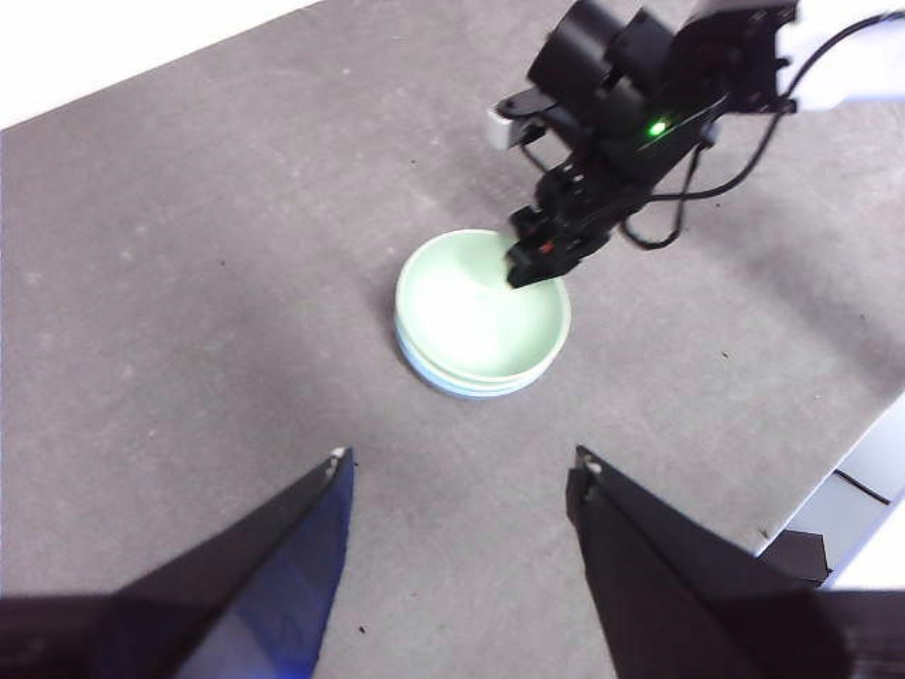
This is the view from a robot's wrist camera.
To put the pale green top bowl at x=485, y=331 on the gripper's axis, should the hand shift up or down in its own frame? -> In the tool frame, the vertical direction toward the pale green top bowl at x=485, y=331 is down.
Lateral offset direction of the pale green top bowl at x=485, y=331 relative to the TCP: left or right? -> To bring the tool in line with the pale green top bowl at x=485, y=331, nudge it right.
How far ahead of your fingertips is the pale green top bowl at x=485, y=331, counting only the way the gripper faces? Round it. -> To be level with the pale green top bowl at x=485, y=331, the gripper must still advance 0.42 meters.
